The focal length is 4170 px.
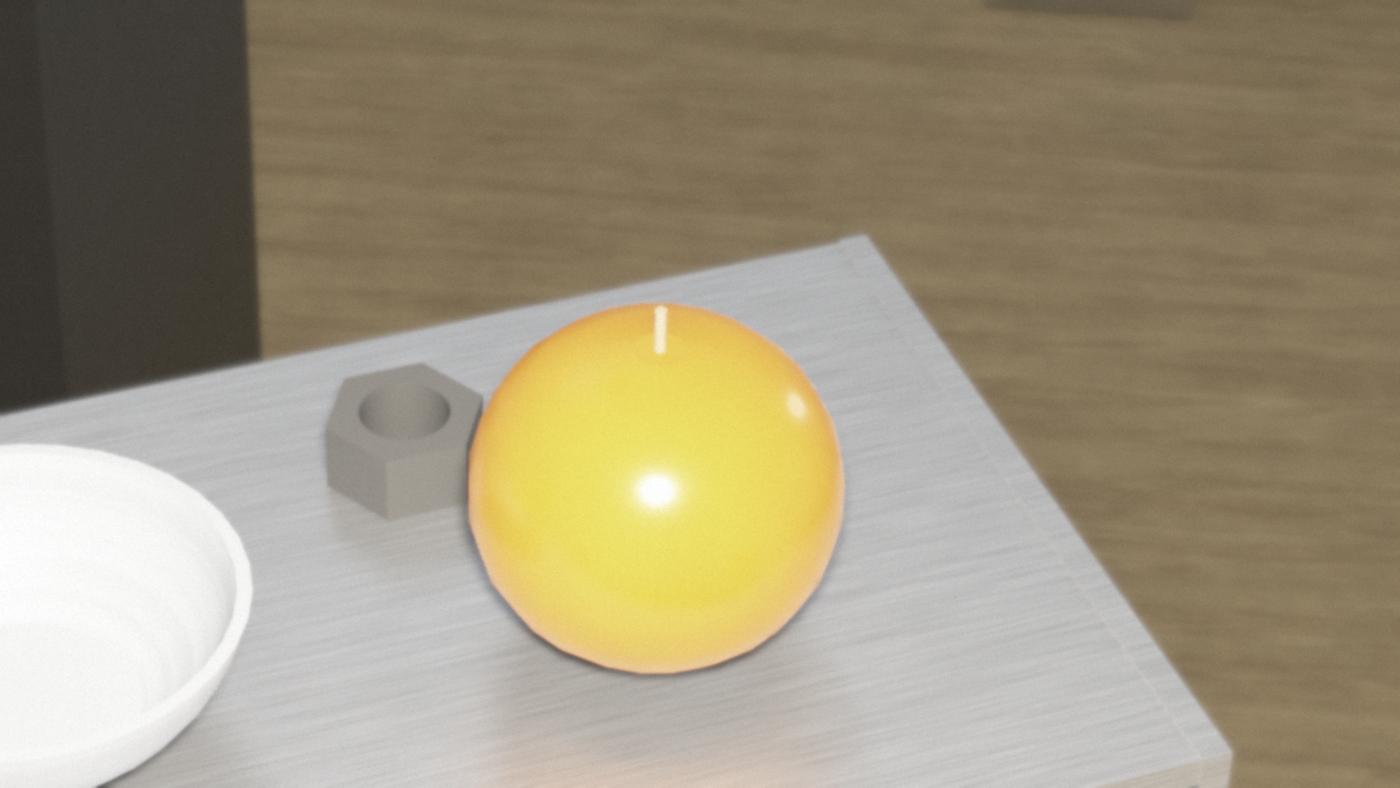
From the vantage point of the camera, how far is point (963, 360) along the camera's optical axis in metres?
3.271

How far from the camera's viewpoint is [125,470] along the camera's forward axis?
2.919ft

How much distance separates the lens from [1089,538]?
3.103 metres

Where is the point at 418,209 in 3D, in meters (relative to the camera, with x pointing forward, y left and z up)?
(3.412, 0.231, 0.151)

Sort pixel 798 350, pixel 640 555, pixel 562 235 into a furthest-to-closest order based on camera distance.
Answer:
pixel 562 235 > pixel 798 350 > pixel 640 555

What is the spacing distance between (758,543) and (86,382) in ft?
4.226

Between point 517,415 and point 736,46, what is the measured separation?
277.4cm

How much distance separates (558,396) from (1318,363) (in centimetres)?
247.9

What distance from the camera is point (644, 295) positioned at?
100.0 centimetres

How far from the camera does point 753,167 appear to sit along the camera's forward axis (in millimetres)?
3473

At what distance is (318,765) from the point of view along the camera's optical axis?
2.845 feet

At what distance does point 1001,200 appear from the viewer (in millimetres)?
3445

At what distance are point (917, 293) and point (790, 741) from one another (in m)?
2.472

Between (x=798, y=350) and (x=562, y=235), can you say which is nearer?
(x=798, y=350)

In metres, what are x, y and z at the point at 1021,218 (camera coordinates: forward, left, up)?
(3.426, -0.264, 0.144)

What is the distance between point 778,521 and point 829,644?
57mm

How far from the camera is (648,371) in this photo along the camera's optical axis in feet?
2.810

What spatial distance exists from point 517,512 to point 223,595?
66mm

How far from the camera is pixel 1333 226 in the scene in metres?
3.429

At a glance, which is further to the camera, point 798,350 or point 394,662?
point 798,350

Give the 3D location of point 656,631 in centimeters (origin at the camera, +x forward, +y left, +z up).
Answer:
(85.7, 0.9, -4.9)

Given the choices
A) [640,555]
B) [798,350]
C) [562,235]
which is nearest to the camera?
[640,555]
